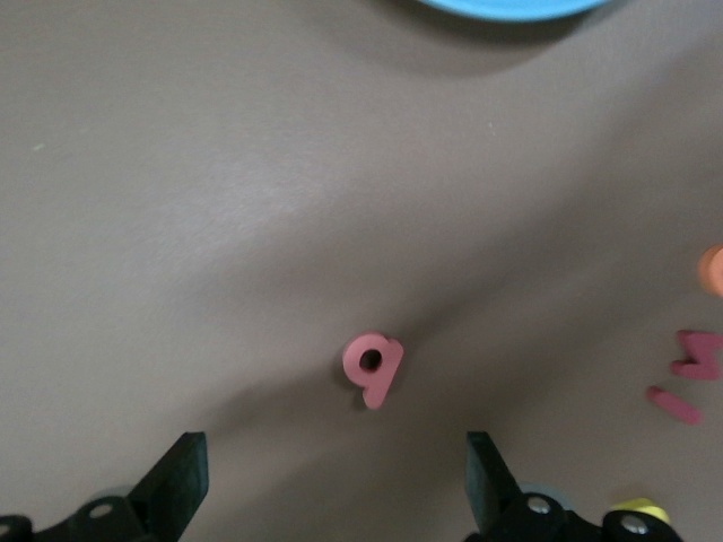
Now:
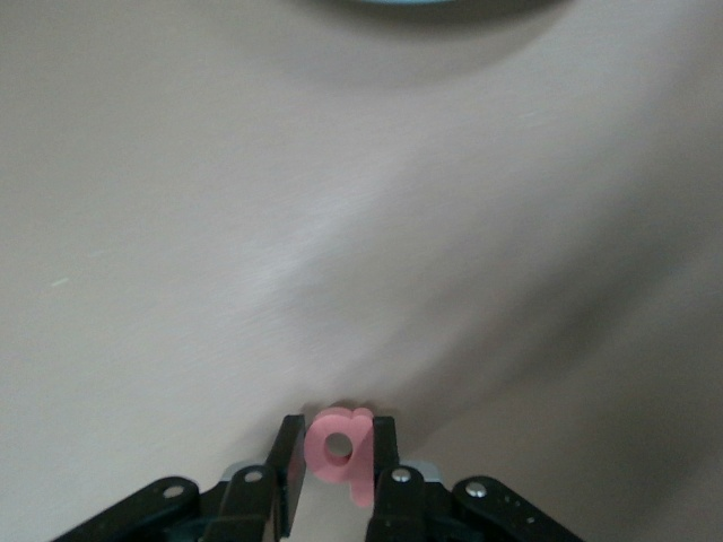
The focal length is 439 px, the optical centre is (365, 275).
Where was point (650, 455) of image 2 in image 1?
[503, 403]
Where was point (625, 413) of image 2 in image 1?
[495, 370]
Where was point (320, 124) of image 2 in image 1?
[326, 83]
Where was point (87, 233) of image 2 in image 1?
[83, 112]
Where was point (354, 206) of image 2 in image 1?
[337, 160]
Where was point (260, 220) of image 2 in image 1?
[254, 149]
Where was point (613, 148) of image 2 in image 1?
[539, 174]
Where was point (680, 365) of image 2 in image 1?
[540, 343]
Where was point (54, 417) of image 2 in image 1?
[7, 275]
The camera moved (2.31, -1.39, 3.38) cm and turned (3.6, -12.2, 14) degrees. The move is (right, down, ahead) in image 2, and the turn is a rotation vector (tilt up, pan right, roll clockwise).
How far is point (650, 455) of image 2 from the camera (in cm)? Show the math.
In image 1: (503, 403)
Lens distortion: small
With the camera's turn undone = (503, 403) rotated by (-3.6, 12.2, -14) degrees = (653, 394)
Disparity in y = 394 - 455 = -61 px
Pixels from centre = 394 - 275 = 119 px
Depth = (focal length * move down - pixels from centre * move ahead) / disparity = (439 * (-1.39) - 119 * 3.38) / (-61) = (-610.21 - 402.22) / (-61) = -1012.43 / (-61) = 16.6 cm
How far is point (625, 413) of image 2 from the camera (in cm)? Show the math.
In image 1: (495, 370)
Lens distortion: small
With the camera's turn undone = (495, 370) rotated by (-3.6, 12.2, -14) degrees = (633, 359)
Disparity in y = 359 - 413 = -54 px
Pixels from centre = 359 - 275 = 84 px
Depth = (focal length * move down - pixels from centre * move ahead) / disparity = (439 * (-1.39) - 84 * 3.38) / (-54) = (-610.21 - 283.92) / (-54) = -894.13 / (-54) = 16.6 cm
